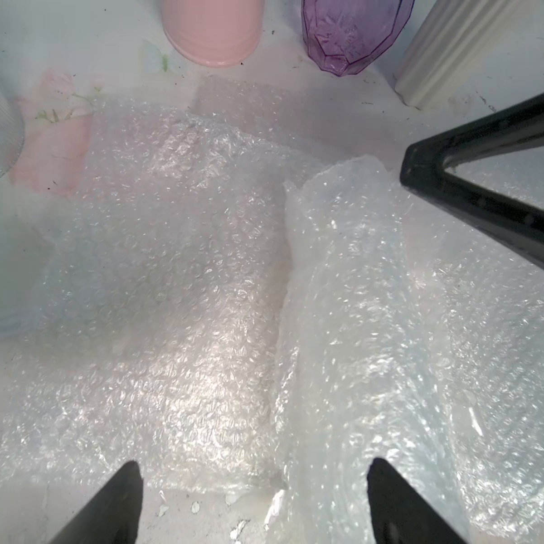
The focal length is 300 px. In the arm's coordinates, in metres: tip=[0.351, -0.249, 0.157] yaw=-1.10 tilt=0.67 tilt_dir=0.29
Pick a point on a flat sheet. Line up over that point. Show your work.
Flat sheet: pixel (158, 306)
Spot straight below the gripper: (230, 393)
Offset right in the picture ≈ -0.057 m
Offset up in the picture ≈ 0.062 m
Picture right, in the arm's axes = (cos(yaw), sin(yaw)) = (cos(-1.10), sin(-1.10)) = (0.454, -0.891)
Picture up, in the arm's axes = (-sin(yaw), cos(yaw)) = (0.891, 0.454)
Move = offset right · picture right + offset up · picture up = -0.057 · (0.454, -0.891) + 0.062 · (0.891, 0.454) = (0.029, 0.079) m
Target = tip + move = (0.351, -0.249) + (0.029, 0.079) = (0.380, -0.170) m
Distance to move = √(0.029² + 0.079²) = 0.084 m
Lined up before the move (within 0.02 m)? 0.084 ≥ 0.02, so no
